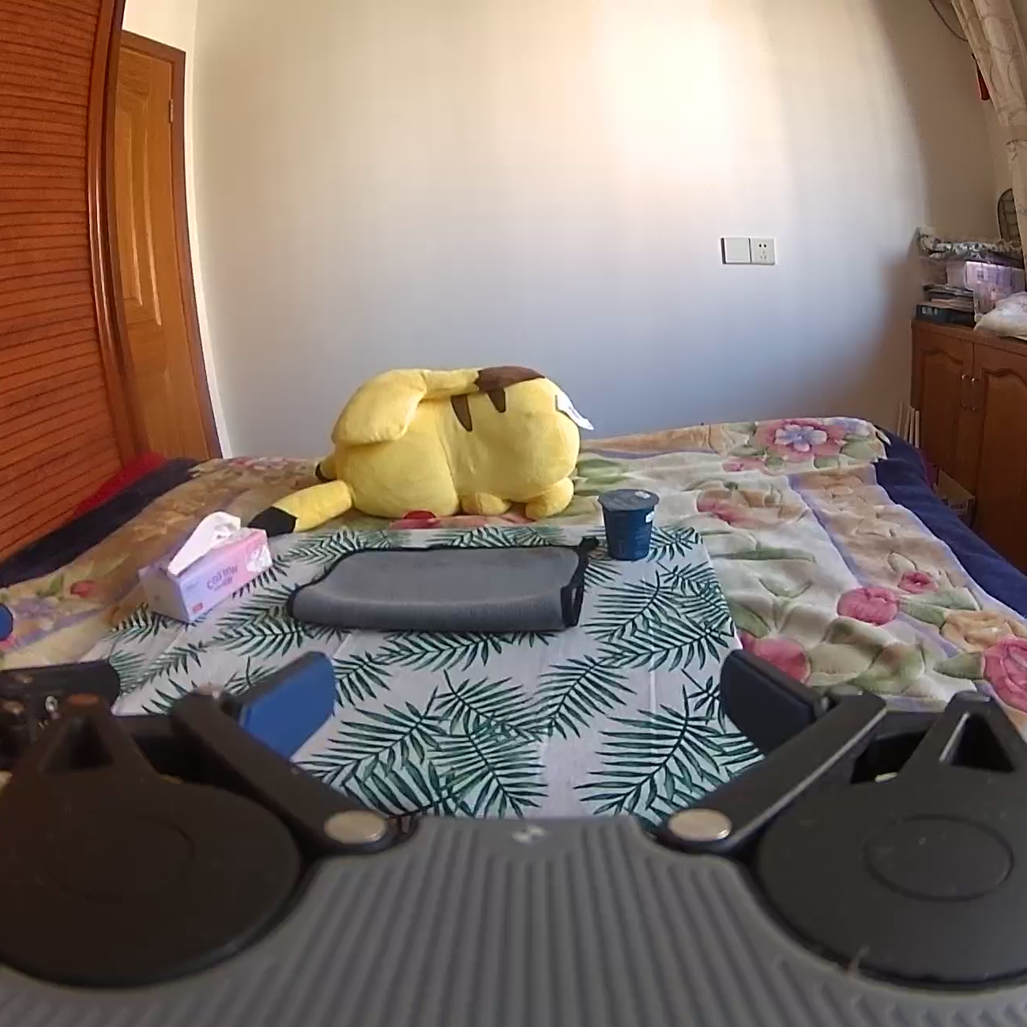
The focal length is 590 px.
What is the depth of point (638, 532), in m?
0.649
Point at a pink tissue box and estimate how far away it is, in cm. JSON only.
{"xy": [187, 593], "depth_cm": 56.6}
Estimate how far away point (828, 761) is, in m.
0.066
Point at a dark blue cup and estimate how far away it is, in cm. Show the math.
Location: (626, 508)
Opposite edges: (628, 489), (628, 560)
Apparent size = 560 − 489 = 71 px
True size ≈ 8.2 cm
Depth = focal length × true size ÷ apparent size = 590 × 8.2 ÷ 71 = 68.1 cm
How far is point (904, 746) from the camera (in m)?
0.073
